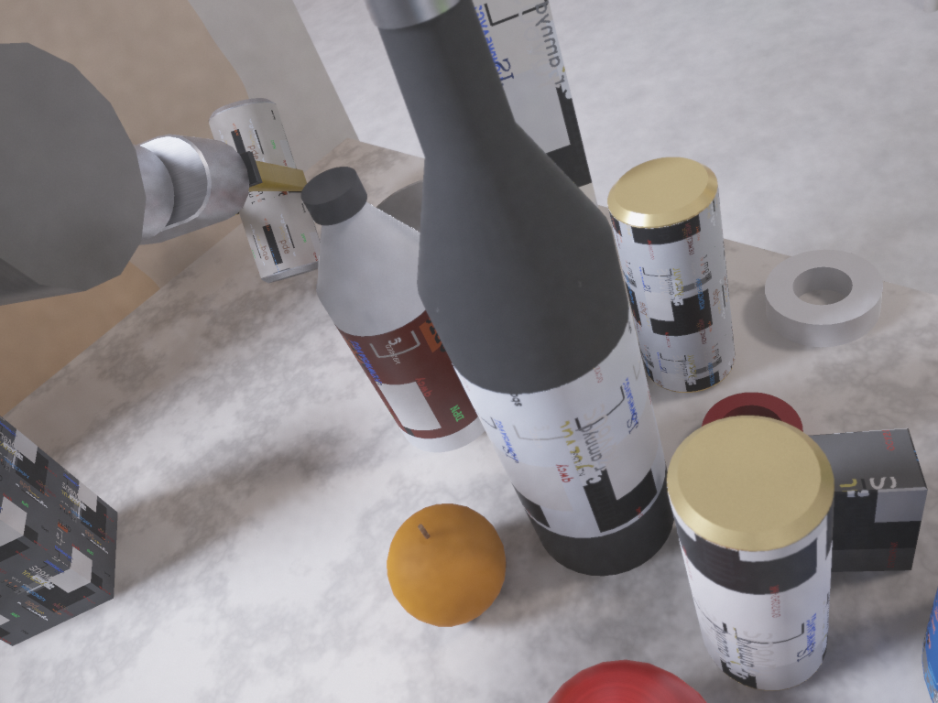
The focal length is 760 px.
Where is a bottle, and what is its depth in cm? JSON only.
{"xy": [387, 312], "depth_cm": 39.0}
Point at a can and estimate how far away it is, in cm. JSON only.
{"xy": [757, 546], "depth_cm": 23.9}
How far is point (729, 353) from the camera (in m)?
0.434
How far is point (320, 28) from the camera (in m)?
2.806
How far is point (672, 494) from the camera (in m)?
0.260
